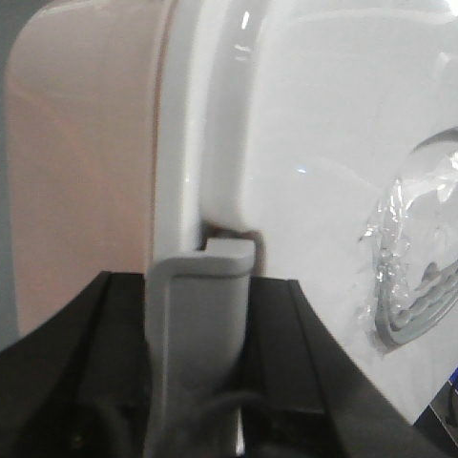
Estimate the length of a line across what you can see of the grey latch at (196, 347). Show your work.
True span ≈ 1.8 cm
Opposite edges: (149, 346), (240, 349)
Span in pixels = √((240 - 149)² + (349 - 346)²) = 91 px
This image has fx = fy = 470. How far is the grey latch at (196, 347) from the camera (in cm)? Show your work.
Depth = focal length · true span / span in pixels = 470 · 1.8 / 91 = 9.3 cm
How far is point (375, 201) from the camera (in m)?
0.16
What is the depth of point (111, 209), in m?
0.12
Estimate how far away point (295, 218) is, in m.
0.12
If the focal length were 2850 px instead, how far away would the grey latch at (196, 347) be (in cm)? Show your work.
Depth = focal length · true span / span in pixels = 2850 · 1.8 / 91 = 56.4 cm
